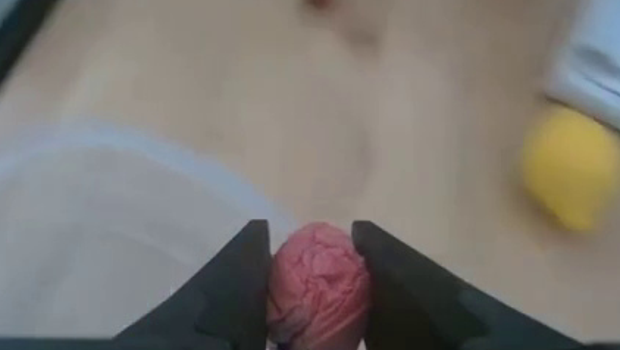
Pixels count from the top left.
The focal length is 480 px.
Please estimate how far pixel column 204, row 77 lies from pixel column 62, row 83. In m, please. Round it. 0.09
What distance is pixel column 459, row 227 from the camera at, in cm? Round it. 26
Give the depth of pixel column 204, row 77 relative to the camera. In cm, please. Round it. 30
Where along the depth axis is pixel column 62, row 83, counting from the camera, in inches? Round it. 11
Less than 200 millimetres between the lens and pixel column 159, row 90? no
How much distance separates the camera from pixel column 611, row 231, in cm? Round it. 26
